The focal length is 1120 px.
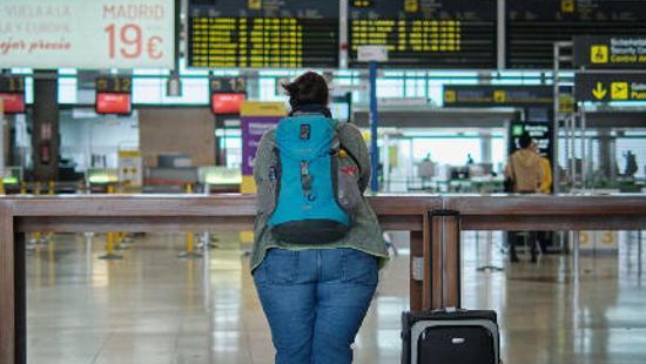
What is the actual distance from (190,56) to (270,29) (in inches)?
34.1

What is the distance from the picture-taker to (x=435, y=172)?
68.1 ft

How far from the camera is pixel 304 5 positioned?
11574mm

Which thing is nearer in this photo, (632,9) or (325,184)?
(325,184)

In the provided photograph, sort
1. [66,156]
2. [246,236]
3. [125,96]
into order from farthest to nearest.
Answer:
1. [66,156]
2. [125,96]
3. [246,236]

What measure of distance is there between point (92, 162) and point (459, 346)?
89.9 ft

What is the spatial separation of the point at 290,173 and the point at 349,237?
1.07 ft

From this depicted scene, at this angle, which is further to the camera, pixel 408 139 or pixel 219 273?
pixel 408 139

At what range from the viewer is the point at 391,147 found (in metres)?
24.4

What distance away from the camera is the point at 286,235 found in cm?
400

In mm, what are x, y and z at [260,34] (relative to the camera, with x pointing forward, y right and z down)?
(11540, -647, -1515)

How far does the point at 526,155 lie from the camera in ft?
43.2

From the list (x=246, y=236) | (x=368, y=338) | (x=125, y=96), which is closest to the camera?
(x=368, y=338)

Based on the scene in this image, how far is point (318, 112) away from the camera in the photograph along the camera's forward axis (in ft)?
13.7

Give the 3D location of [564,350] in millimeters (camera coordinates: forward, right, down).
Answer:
(6664, 1425, 996)

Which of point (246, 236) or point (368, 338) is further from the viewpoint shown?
point (246, 236)

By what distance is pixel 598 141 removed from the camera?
18.8m

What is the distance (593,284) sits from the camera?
11.0m

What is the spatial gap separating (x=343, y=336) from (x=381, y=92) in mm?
25447

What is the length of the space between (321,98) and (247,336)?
338 cm

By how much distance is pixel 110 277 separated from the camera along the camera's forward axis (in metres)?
11.7

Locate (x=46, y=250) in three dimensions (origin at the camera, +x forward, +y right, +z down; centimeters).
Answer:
(1633, -404, 100)

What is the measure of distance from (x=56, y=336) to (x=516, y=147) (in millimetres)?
10755
